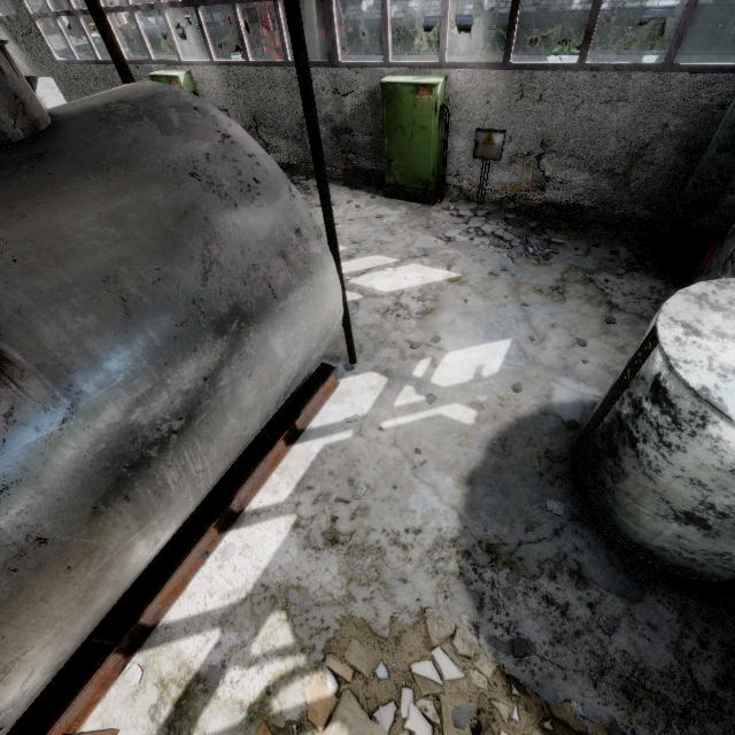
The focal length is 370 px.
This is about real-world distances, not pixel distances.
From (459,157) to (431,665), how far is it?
9409 mm

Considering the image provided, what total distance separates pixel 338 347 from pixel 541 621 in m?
4.42

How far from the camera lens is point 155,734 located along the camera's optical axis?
3.24m

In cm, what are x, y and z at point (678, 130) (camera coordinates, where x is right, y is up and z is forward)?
(549, 419, 650)

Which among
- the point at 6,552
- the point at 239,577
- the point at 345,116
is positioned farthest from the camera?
the point at 345,116

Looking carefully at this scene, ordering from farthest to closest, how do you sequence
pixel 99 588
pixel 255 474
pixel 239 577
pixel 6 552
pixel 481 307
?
pixel 481 307 → pixel 255 474 → pixel 239 577 → pixel 99 588 → pixel 6 552

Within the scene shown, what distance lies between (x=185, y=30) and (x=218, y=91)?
30.5 meters

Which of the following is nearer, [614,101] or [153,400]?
[153,400]

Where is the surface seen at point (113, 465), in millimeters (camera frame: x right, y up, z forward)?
(-1666, -643, 2406)

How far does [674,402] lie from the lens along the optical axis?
9.05 ft

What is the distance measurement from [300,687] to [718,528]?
382cm

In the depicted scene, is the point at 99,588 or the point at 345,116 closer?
the point at 99,588

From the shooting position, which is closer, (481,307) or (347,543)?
(347,543)

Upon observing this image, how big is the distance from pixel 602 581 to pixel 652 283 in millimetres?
5427

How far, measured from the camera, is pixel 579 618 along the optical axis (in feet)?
11.5

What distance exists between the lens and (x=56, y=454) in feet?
7.08

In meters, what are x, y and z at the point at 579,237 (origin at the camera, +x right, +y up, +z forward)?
(4.47, 2.75, 7.75)

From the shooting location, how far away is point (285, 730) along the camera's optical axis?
125 inches

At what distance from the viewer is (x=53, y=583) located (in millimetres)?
2268

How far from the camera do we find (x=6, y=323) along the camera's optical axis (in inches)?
81.1

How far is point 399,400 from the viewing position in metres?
5.38

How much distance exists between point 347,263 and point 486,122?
4241 millimetres

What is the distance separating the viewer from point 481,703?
3.18 metres
